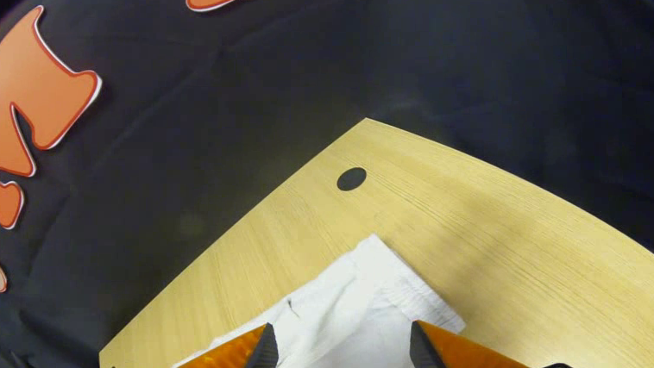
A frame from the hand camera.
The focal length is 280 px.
* **the light wooden table seen at [513, 239] or the point at [515, 99] nearer camera:** light wooden table seen at [513, 239]
* **the trousers seen at [345, 342] distance from the light wooden table seen at [513, 239] (centimetres):** 22.6
* **the trousers seen at [345, 342] distance from viewpoint (centimetres):** 24.1
